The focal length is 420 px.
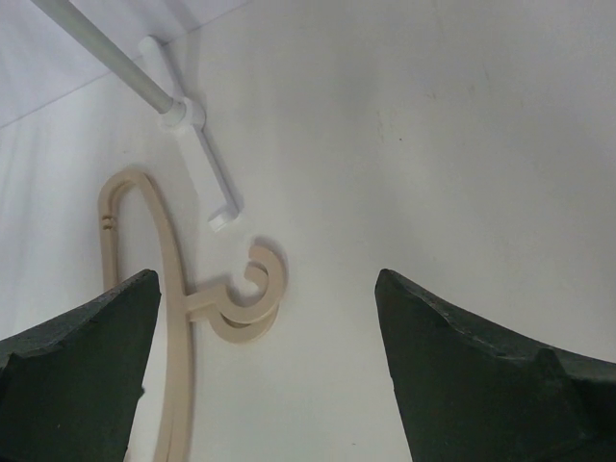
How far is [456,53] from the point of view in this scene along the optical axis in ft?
1.394

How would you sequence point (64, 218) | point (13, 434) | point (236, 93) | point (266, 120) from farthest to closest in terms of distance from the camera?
point (64, 218), point (236, 93), point (266, 120), point (13, 434)

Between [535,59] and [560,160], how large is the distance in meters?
0.106

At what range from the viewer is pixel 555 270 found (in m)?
0.327

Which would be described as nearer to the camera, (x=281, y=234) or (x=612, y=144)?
(x=612, y=144)

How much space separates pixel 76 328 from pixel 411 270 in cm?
31.4

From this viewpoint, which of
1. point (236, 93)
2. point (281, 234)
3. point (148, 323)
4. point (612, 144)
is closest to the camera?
point (148, 323)

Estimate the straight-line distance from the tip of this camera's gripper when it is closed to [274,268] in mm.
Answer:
264

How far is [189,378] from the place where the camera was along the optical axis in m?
0.404

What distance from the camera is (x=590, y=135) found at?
352 millimetres

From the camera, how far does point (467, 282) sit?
1.139ft

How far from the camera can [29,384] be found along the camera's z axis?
0.210 ft

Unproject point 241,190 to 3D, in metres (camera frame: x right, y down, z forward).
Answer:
(-0.077, -0.046, 0.466)

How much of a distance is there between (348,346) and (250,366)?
9.7 centimetres

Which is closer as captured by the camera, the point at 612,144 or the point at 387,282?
the point at 387,282

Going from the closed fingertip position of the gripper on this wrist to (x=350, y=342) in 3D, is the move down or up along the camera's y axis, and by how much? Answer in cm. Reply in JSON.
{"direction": "down", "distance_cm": 7.9}

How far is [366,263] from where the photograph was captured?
0.384m

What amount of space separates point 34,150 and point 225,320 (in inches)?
20.14

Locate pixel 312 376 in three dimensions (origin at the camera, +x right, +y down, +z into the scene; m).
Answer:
(0.003, 0.128, 0.365)

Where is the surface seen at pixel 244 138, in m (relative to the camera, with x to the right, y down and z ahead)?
(-0.076, -0.111, 0.492)

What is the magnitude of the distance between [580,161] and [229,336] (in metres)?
0.341

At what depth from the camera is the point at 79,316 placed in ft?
0.307

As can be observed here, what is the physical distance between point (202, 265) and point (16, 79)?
1.677 feet

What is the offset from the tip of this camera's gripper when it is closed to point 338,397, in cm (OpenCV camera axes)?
(3.9, 12.3, 20.3)

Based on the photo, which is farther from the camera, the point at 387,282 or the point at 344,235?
the point at 344,235

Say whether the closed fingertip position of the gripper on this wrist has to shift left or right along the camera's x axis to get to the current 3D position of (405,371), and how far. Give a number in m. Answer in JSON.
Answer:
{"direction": "right", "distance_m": 0.042}

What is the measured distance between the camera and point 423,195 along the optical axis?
1.267 ft
